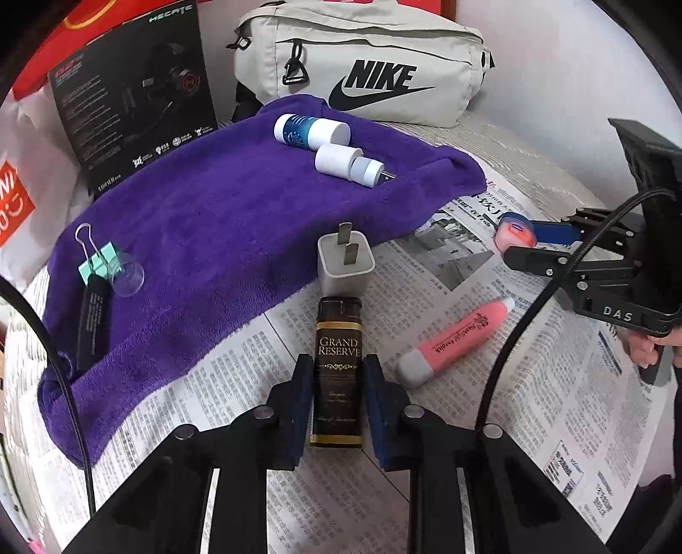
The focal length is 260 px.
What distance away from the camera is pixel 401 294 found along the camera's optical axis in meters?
0.150

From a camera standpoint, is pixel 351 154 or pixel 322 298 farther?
pixel 351 154

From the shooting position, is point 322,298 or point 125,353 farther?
point 322,298

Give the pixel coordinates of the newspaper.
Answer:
(554, 426)

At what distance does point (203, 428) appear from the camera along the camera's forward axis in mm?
108

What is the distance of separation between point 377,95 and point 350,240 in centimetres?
26.4

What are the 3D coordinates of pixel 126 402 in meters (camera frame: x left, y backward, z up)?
(0.117, -0.101, -0.059)

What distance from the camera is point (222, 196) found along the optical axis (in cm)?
19.9

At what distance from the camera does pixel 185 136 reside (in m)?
0.271

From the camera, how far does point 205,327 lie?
0.386 ft

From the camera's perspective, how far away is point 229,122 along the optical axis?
1.094ft

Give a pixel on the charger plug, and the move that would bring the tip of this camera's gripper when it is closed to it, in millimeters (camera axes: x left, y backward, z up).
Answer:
(345, 264), offset (-5, 3, 50)

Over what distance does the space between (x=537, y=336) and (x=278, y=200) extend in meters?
0.209

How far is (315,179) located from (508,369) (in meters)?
0.201

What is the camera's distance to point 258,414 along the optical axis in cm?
7.5

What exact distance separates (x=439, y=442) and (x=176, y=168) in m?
0.299

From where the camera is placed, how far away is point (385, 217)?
0.156 metres

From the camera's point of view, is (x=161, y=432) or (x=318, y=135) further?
(x=318, y=135)

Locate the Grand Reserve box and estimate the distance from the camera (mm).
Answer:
(339, 371), 115 mm

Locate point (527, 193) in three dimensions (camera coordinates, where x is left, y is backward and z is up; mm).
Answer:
(-213, -220, 115)
